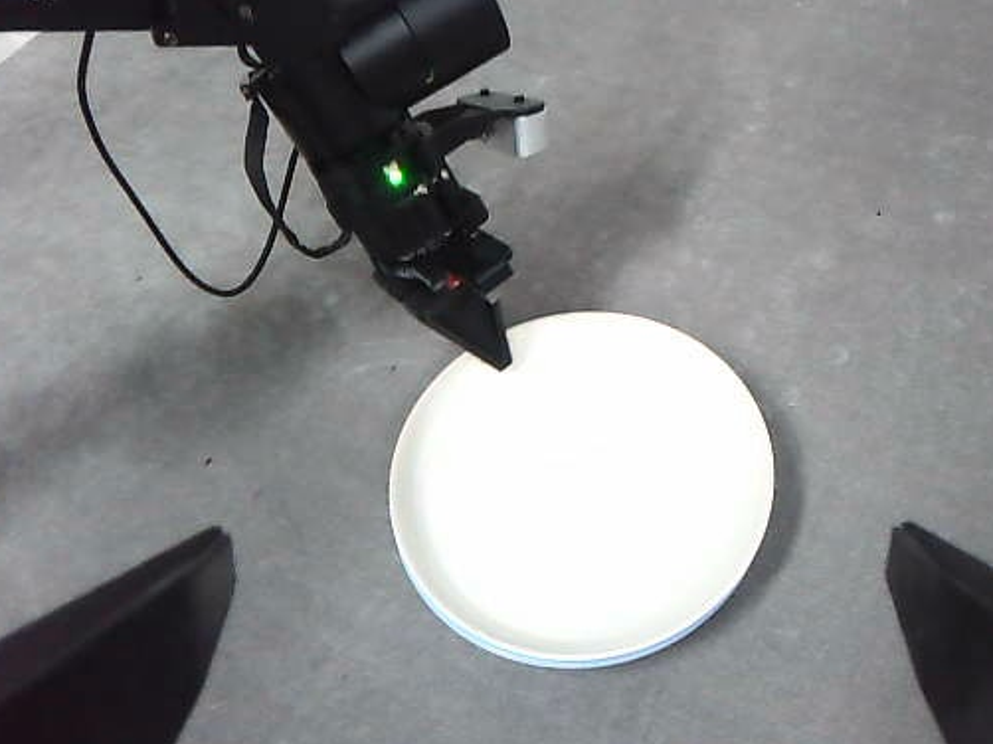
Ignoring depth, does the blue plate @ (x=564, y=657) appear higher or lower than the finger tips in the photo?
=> lower
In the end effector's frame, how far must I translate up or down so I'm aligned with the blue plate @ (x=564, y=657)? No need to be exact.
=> down: 22 centimeters
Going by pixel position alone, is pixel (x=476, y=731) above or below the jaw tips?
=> below
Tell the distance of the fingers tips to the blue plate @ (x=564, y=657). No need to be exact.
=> approximately 33 centimeters
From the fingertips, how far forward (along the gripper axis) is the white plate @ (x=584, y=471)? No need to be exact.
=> approximately 34 centimeters
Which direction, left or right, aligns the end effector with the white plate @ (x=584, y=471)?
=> right
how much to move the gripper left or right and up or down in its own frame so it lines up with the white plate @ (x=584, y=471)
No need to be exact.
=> right: 1 centimeter, down: 18 centimeters
